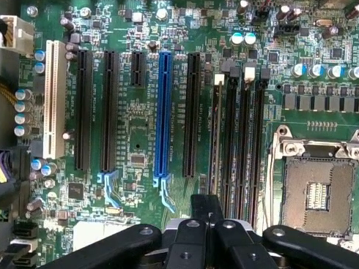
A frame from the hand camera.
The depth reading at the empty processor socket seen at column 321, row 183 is 211 mm.
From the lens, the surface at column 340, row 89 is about 206 mm away.
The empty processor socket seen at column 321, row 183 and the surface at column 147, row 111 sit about 140 mm from each other.
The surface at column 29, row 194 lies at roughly 226 mm from the camera.
